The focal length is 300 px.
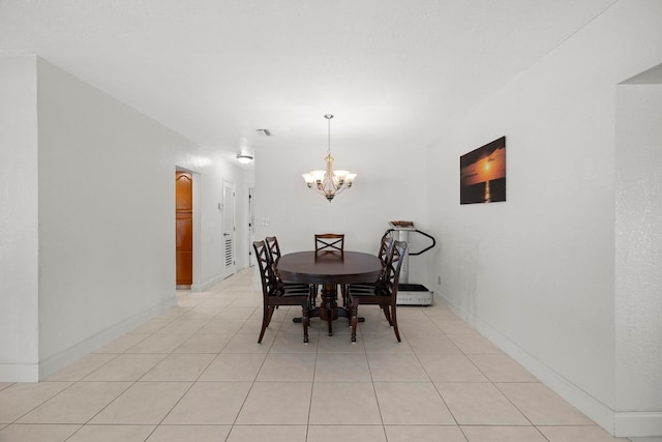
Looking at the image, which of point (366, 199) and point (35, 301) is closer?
point (35, 301)

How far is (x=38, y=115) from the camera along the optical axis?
7.33 feet

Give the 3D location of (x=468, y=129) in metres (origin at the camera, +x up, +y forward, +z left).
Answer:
(1.05, 3.44, -1.58)

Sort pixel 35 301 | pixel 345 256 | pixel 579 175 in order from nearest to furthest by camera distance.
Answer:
pixel 579 175, pixel 35 301, pixel 345 256

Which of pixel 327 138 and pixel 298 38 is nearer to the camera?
pixel 298 38

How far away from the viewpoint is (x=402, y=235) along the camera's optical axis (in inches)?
179

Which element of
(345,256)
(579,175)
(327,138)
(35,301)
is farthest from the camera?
(327,138)

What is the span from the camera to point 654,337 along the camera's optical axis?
1630mm

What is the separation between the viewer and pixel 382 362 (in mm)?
2514

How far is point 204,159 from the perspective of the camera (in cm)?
508

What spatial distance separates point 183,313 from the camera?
385cm

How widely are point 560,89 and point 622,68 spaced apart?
43 centimetres

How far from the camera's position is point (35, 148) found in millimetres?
2221

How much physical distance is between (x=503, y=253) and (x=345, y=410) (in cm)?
190

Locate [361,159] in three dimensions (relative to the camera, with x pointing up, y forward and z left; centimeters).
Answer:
(102, 496, -51)

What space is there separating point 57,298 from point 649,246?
4.01m

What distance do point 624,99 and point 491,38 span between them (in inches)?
32.8

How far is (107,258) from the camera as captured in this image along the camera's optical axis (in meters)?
2.90

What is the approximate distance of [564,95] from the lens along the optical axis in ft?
6.50

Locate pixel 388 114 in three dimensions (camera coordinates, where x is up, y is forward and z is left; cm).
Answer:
(122, 342, -66)

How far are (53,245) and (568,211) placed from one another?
377 centimetres

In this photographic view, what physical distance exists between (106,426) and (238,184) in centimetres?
544
